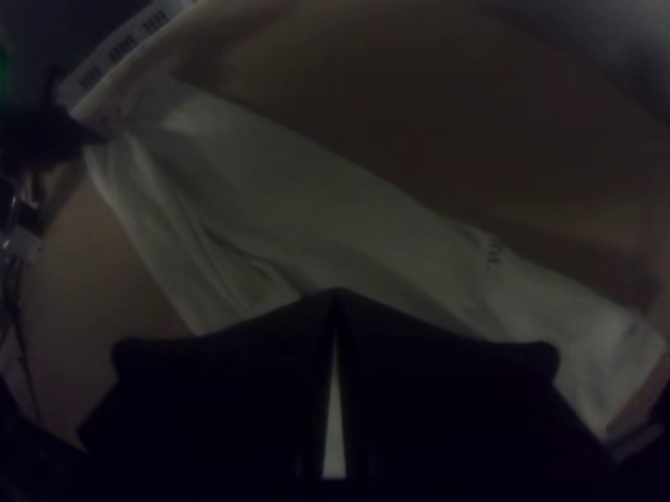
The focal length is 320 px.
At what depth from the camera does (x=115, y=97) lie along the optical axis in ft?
1.373

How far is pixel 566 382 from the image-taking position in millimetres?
151

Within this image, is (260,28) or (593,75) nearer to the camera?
(593,75)

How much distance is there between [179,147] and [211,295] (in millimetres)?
181

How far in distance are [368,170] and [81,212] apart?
375mm

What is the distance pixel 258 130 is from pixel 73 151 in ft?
0.765

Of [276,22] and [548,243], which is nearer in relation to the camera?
[548,243]

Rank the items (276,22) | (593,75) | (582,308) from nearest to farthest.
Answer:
(582,308) → (593,75) → (276,22)

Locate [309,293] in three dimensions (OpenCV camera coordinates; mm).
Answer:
(-17, 29, 214)

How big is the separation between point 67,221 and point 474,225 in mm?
488

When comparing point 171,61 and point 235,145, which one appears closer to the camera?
point 235,145

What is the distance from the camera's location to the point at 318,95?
0.919 ft

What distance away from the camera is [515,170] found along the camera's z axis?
0.206m

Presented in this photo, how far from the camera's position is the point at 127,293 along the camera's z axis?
0.257 m

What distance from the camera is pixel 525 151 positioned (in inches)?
8.21

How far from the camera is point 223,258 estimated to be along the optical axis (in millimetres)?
239

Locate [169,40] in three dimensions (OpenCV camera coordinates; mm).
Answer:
(-317, -385, 444)

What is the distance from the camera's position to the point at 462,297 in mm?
189

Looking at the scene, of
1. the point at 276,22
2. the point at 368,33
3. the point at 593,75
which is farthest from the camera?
the point at 276,22

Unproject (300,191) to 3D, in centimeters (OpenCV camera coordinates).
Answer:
(-2.7, -4.6, 24.5)

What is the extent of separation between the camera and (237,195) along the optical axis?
25.9 cm

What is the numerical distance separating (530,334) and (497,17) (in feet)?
1.160

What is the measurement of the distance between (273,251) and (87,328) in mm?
234
